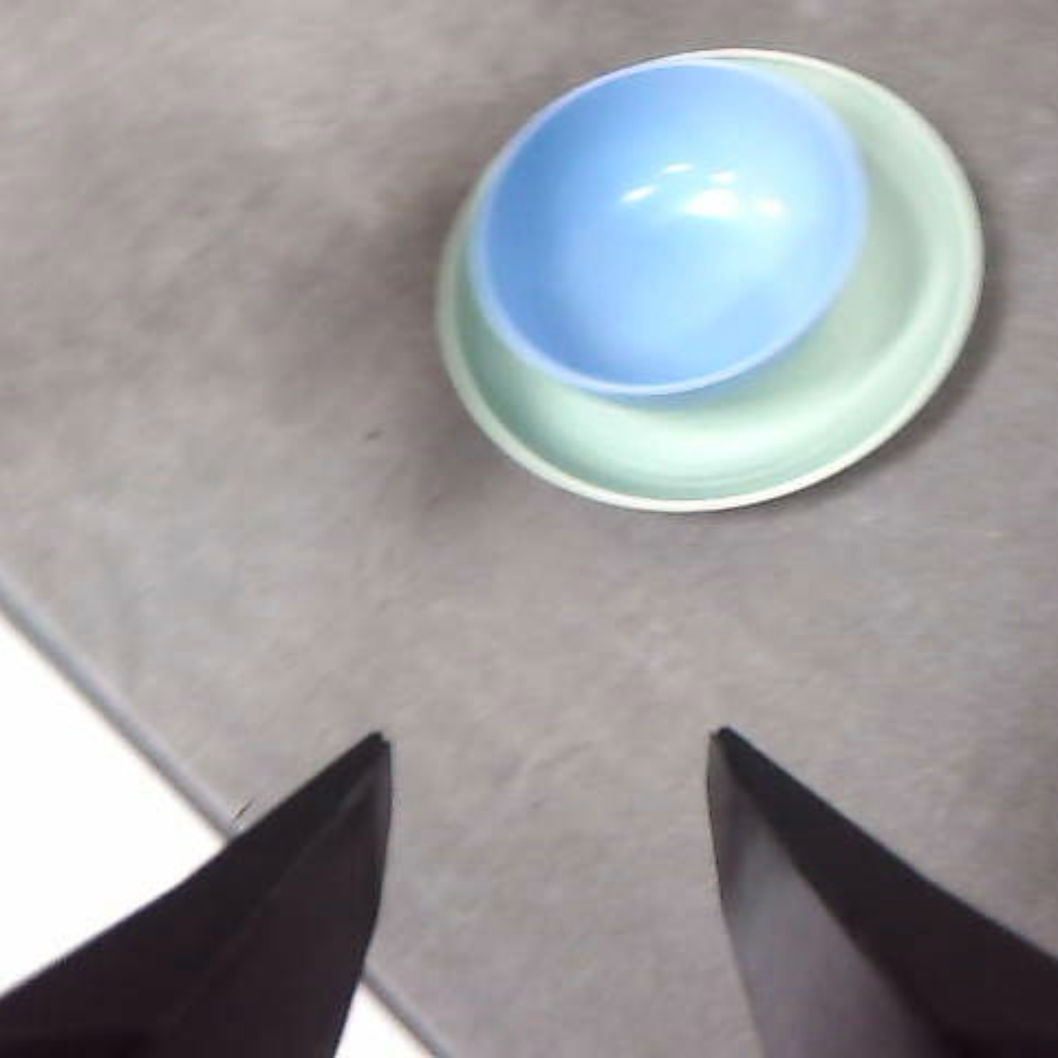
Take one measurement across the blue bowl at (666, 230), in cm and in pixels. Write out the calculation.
True size ≈ 13.8 cm
Edges: (472, 228), (865, 228)
Size in the image = 865 − 472 = 393 px
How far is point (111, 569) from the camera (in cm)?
42.6
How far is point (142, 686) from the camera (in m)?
0.403
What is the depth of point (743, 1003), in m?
0.311
